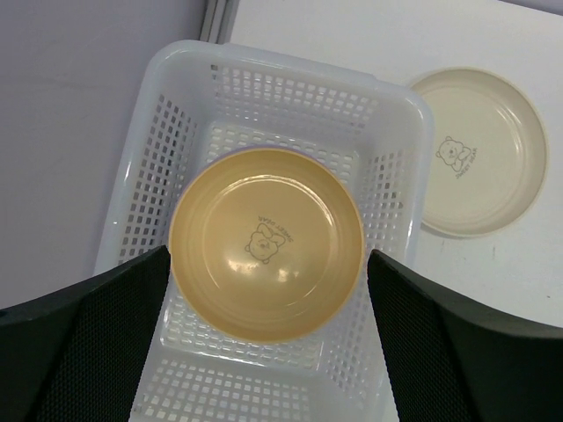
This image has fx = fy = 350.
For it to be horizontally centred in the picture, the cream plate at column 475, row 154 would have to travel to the left.
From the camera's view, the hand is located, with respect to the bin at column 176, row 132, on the right.
